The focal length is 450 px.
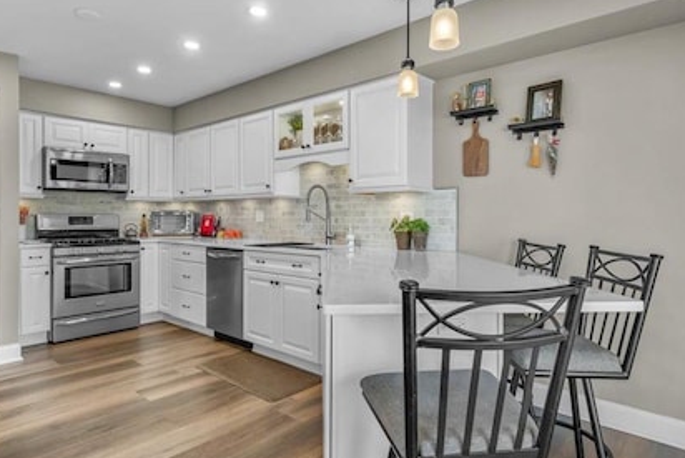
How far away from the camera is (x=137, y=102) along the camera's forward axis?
5.11 metres

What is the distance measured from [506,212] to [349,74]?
156cm

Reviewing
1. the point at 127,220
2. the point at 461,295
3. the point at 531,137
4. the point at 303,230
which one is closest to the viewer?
the point at 461,295

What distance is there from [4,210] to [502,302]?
4037mm

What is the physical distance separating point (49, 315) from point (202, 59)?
2668mm

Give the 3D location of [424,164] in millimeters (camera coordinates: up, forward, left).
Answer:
(482, 3287, -607)

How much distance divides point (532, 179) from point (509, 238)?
41 cm

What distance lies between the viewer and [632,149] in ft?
8.03

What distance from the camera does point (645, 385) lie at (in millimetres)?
2439

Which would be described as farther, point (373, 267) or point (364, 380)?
point (373, 267)

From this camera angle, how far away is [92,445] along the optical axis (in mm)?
2347

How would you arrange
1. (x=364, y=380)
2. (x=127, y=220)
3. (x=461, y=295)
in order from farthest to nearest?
(x=127, y=220)
(x=364, y=380)
(x=461, y=295)

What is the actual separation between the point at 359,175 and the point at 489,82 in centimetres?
112

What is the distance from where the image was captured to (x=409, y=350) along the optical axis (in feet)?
3.47

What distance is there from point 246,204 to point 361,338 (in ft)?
12.0

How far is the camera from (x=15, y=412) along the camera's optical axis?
274 centimetres

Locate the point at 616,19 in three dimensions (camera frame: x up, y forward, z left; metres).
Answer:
(1.08, 2.25, -1.40)

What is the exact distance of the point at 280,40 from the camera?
3350 millimetres

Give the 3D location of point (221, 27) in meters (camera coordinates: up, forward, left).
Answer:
(1.42, 3.13, 0.84)

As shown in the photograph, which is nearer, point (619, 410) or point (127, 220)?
point (619, 410)

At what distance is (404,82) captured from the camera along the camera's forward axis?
229cm

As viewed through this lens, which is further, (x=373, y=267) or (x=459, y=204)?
(x=459, y=204)

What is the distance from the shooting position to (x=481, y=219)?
3084mm
